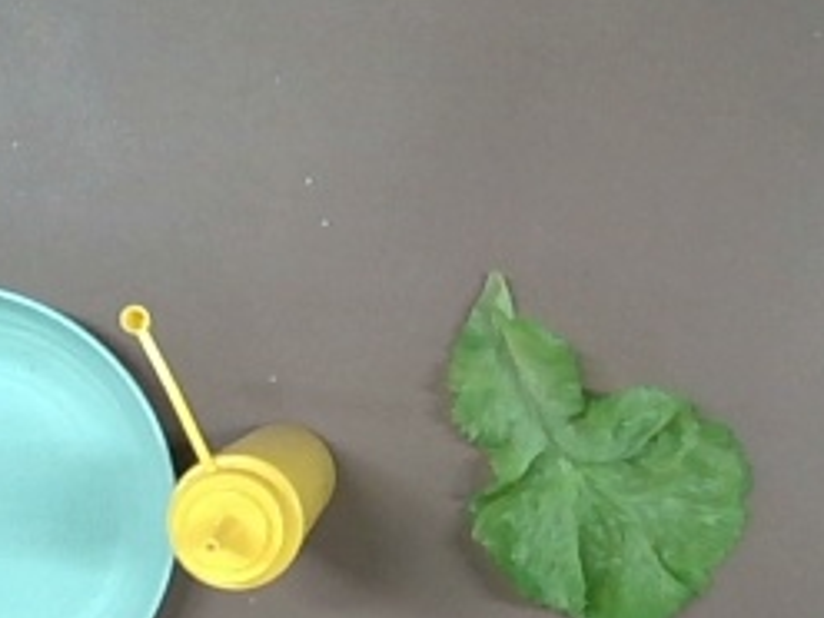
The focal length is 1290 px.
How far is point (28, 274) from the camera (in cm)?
57.9
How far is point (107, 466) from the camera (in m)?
0.574
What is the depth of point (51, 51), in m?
0.571
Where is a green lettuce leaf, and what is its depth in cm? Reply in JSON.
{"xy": [609, 513], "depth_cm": 57.3}
